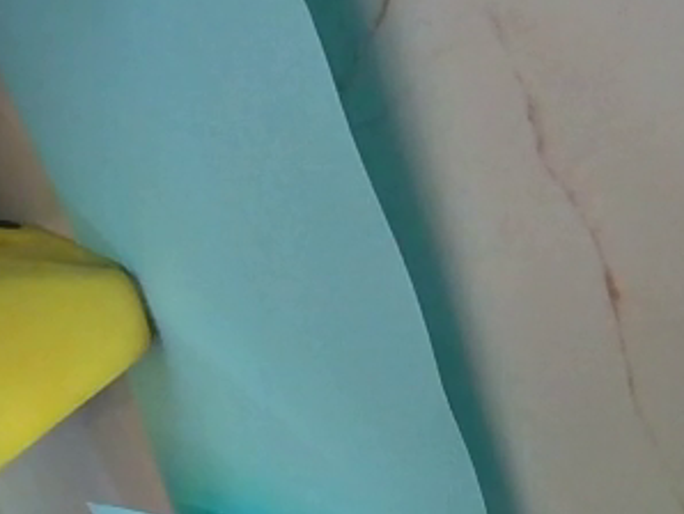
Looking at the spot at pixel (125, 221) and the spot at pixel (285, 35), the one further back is the spot at pixel (125, 221).
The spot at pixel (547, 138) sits 8 centimetres from the camera.
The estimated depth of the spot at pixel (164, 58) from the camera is 12 centimetres.
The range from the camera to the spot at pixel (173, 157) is 13 centimetres.
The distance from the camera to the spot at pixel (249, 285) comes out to 13 centimetres.
